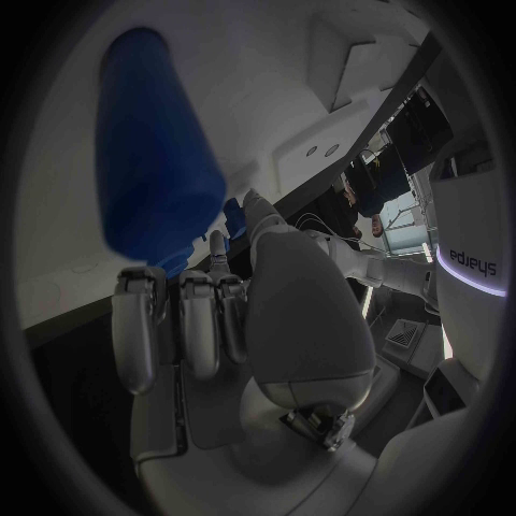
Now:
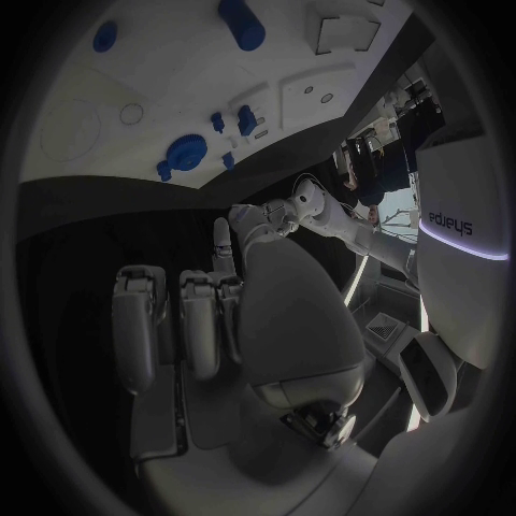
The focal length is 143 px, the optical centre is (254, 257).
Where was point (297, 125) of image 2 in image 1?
[297, 183]
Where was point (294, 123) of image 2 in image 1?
[293, 183]
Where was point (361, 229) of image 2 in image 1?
[372, 261]
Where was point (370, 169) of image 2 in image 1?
[368, 182]
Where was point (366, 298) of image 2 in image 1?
[381, 307]
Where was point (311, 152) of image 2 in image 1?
[311, 193]
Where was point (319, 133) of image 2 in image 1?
[320, 177]
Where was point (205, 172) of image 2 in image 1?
[199, 254]
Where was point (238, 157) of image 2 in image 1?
hidden
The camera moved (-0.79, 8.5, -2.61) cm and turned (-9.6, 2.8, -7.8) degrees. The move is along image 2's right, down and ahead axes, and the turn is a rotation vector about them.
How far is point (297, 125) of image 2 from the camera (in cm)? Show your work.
In image 1: (297, 183)
Lens distortion: too large to triangulate
Depth by eye ≈ 23.2 cm
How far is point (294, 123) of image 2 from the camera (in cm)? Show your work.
In image 1: (293, 183)
Lens distortion: too large to triangulate
Depth by eye ≈ 21.9 cm
